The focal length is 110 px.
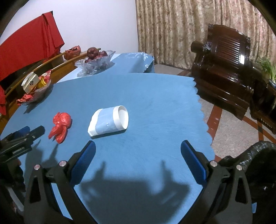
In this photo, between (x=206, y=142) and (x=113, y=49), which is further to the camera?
(x=113, y=49)

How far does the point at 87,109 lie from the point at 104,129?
0.446ft

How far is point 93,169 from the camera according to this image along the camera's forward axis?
0.543 ft

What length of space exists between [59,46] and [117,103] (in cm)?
130.3

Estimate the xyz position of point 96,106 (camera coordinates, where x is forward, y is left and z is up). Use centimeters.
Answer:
(30.3, 12.8, 1.9)

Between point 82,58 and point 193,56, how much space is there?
180.3 cm

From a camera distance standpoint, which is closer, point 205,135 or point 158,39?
point 205,135

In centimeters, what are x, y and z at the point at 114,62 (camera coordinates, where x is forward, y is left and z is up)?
(66.4, 16.8, 35.1)

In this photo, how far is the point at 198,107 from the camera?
0.263 meters

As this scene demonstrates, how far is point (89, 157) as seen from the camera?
0.093 meters

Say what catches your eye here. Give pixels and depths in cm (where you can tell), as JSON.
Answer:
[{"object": "red bag", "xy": [60, 126], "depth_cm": 22.1}, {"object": "dark wooden chair", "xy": [227, 68]}, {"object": "cup", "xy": [108, 120], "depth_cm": 20.0}]

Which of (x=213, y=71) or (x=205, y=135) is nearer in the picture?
(x=205, y=135)

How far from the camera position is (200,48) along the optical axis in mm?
775

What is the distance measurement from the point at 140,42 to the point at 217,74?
1.908 m

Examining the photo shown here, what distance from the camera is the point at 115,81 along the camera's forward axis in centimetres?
39.0

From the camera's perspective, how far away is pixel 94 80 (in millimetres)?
432

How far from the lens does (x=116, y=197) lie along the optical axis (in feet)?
0.417

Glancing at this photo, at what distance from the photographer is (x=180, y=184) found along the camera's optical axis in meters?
0.135
